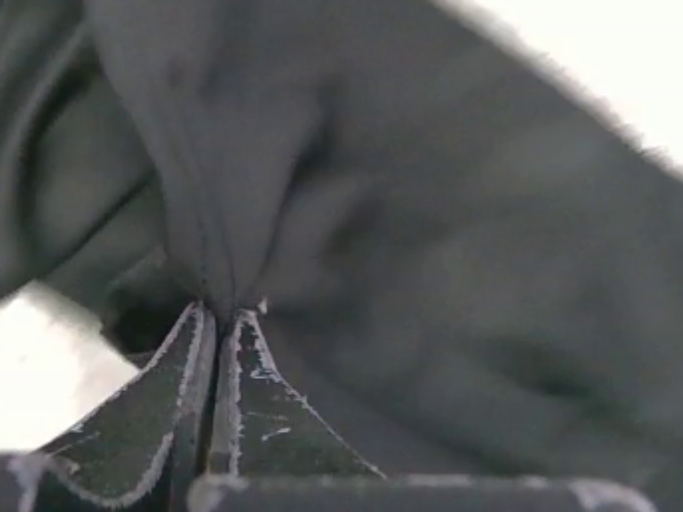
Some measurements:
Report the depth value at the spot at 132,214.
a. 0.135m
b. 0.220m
b
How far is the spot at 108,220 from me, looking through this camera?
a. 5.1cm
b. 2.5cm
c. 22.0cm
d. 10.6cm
c
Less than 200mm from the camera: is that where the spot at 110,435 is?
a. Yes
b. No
a
